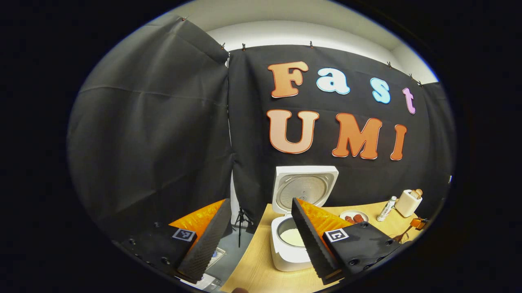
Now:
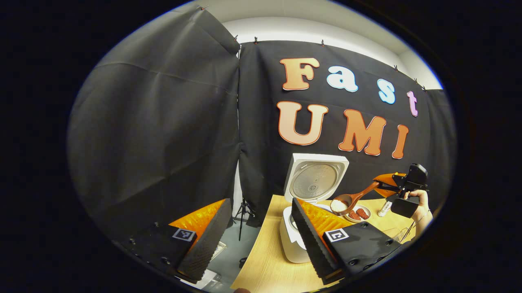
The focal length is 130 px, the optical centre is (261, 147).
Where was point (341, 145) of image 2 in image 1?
[335, 151]
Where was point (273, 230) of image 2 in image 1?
[264, 239]
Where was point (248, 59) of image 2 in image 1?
[236, 67]
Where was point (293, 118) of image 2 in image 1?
[283, 127]
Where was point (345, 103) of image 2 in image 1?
[337, 106]
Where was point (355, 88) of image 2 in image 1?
[346, 90]
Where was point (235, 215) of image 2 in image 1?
[234, 222]
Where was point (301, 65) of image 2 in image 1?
[290, 70]
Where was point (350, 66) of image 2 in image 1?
[341, 66]
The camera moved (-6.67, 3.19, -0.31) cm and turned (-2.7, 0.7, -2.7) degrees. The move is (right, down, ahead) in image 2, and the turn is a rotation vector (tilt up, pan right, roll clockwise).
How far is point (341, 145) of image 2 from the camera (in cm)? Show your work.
Same point in image 1: (335, 151)
Lens distortion: too large to triangulate
Depth: about 72.5 cm
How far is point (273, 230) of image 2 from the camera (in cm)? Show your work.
Same point in image 1: (264, 239)
Lens distortion: too large to triangulate
Depth: about 49.1 cm
